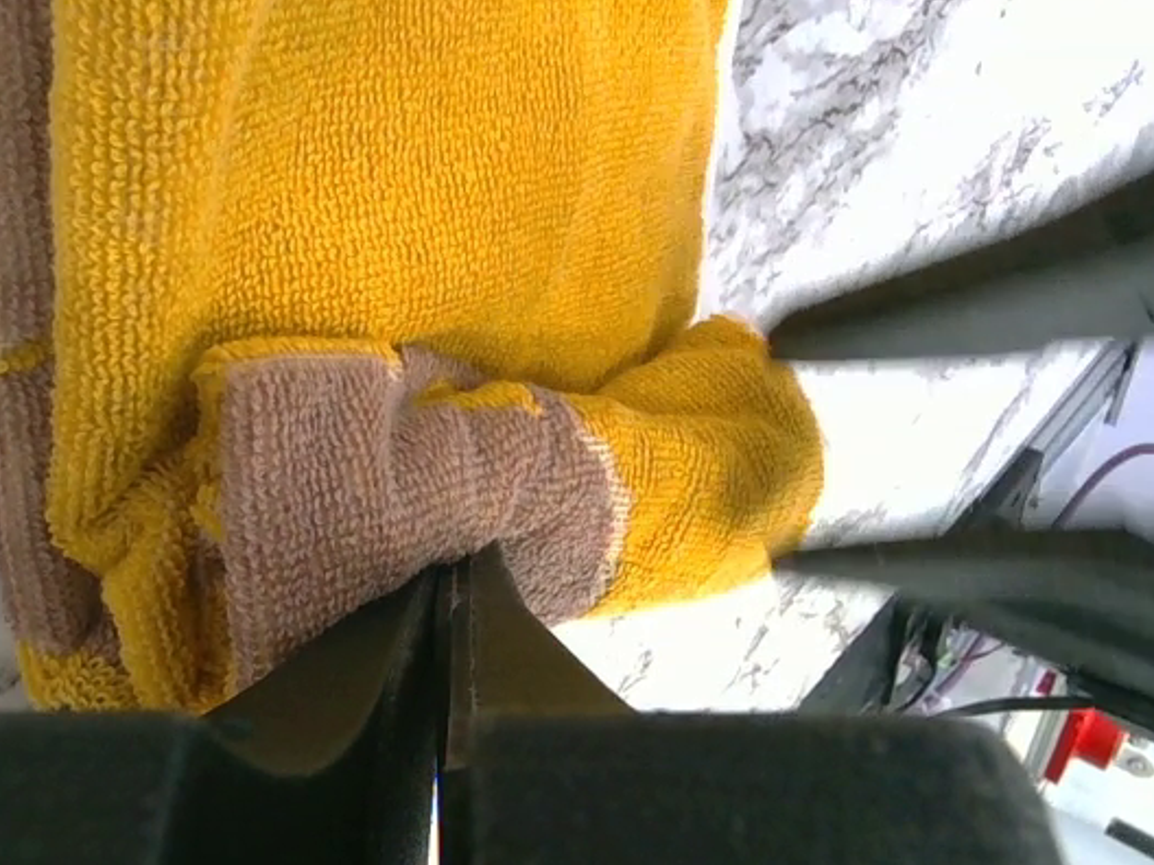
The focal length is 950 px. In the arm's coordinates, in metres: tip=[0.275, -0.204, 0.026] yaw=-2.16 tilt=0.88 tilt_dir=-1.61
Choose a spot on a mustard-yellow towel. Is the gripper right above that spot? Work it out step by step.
Mustard-yellow towel: pixel (396, 376)
Spot straight below the gripper: (367, 505)
Error right in the image ≈ -0.014 m (as if seen from straight overhead; perspective puts the point's pixel right of the landing spot)
Error up in the image ≈ 0.036 m
Image right, in the arm's axes = (cos(yaw), sin(yaw)) = (cos(-2.16), sin(-2.16)) = (-0.556, -0.831)
Image up, in the arm's axes = (-sin(yaw), cos(yaw)) = (0.831, -0.556)
Move = error right · image right + error up · image up = -0.014 · (-0.556, -0.831) + 0.036 · (0.831, -0.556) = (0.038, -0.008) m
Target = tip + move = (0.275, -0.204) + (0.038, -0.008) = (0.313, -0.212) m
Length of the move = √(0.038² + (-0.008)²) = 0.039 m
Lined up (within 0.02 m)? 0.039 ≥ 0.02, so no
